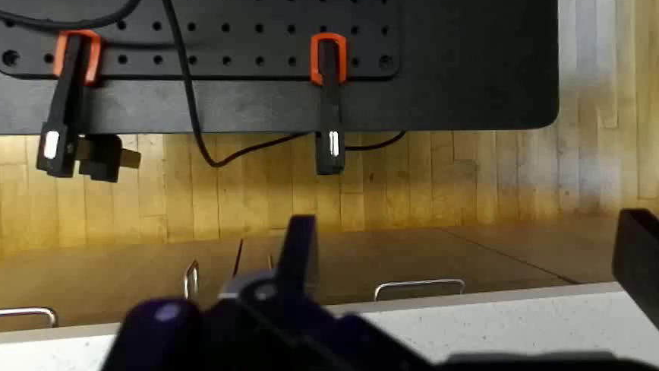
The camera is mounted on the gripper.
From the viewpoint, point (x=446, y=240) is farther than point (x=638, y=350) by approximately 518 mm.
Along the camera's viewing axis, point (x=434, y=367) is 88 mm out.
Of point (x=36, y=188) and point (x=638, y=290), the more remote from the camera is point (x=36, y=188).
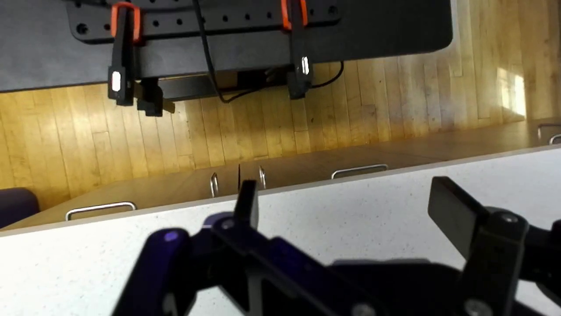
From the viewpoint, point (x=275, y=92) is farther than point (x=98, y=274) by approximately 906 mm.
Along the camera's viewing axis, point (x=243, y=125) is 1287 mm out.
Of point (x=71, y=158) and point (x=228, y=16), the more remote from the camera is point (x=71, y=158).
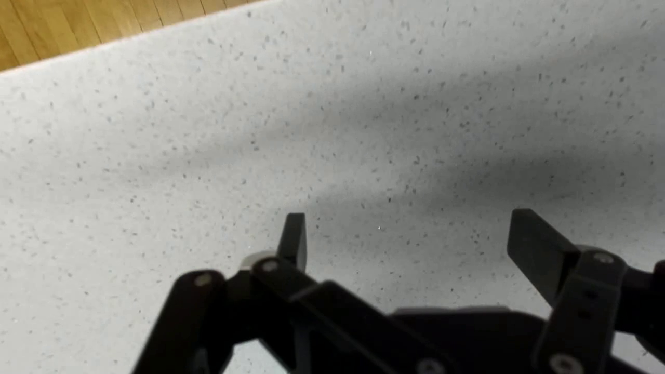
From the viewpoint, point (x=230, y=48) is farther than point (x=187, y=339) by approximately 118 mm.
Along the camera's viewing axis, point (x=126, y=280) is 265 mm out.
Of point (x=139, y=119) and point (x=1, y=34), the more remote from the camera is point (x=1, y=34).
